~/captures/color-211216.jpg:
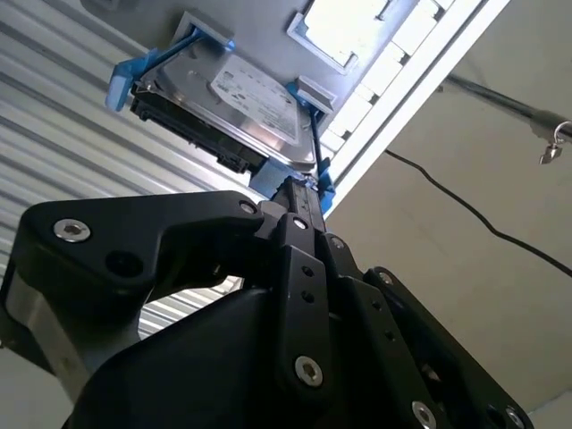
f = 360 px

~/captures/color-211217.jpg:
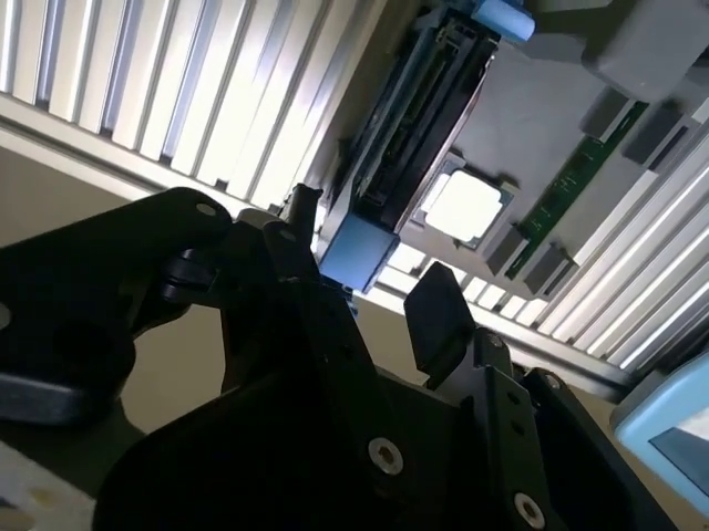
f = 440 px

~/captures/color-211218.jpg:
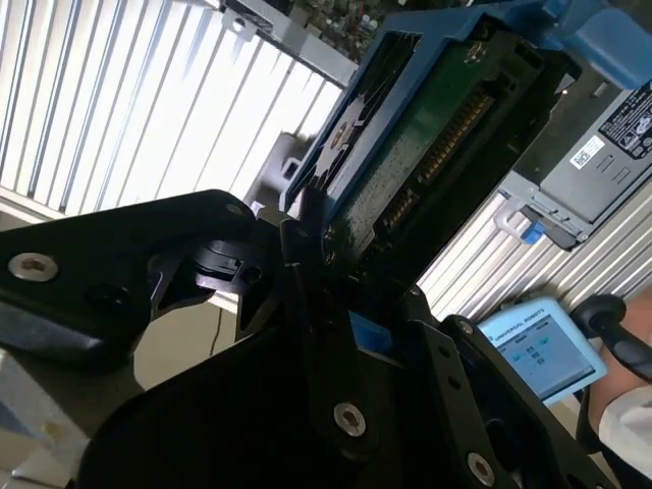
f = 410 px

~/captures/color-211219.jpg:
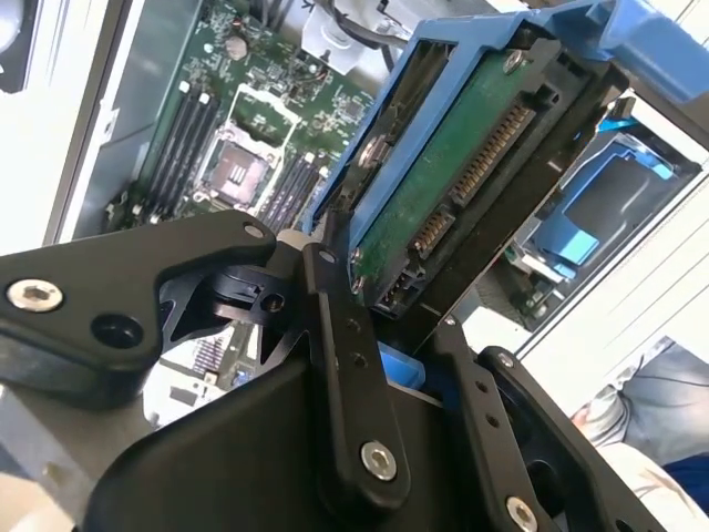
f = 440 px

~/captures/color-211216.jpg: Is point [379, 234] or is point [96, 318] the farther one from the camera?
point [379, 234]
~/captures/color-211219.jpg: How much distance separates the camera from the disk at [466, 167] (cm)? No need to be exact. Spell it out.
ten centimetres
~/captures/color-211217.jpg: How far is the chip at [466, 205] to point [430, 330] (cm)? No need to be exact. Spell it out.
eighteen centimetres
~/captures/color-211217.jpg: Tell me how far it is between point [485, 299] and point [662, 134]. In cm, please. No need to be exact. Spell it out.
seventeen centimetres
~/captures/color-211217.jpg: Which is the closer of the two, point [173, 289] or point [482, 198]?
point [173, 289]
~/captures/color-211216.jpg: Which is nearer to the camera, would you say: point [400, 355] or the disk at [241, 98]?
point [400, 355]
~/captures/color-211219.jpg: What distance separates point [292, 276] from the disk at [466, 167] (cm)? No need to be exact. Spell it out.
five centimetres
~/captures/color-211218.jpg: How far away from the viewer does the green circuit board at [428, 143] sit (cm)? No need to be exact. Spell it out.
ten centimetres
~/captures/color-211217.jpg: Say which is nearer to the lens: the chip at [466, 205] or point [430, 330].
point [430, 330]
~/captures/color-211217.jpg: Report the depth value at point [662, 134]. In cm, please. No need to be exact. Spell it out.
twenty-six centimetres
